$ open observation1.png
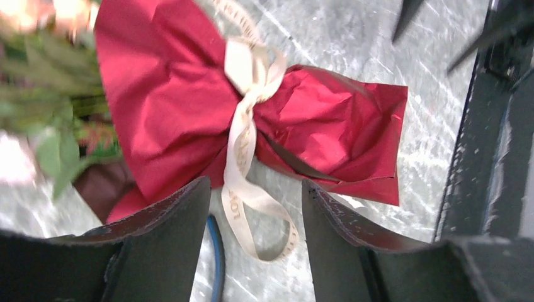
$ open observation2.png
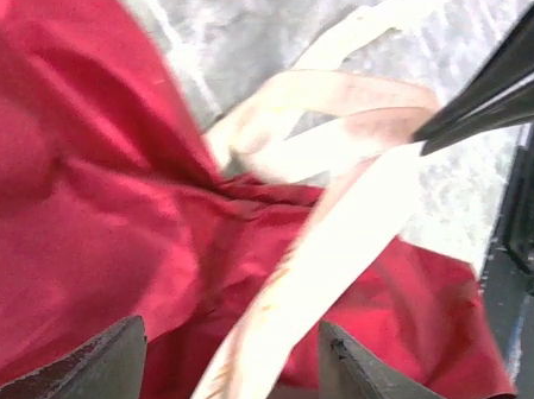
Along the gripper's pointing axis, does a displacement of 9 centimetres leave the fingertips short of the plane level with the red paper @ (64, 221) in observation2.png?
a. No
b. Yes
a
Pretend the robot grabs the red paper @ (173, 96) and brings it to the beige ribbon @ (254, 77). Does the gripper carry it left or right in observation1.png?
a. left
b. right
b
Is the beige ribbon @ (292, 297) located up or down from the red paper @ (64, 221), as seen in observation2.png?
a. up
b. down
b
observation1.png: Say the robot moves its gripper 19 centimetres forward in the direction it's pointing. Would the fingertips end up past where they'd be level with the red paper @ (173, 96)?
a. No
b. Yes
b
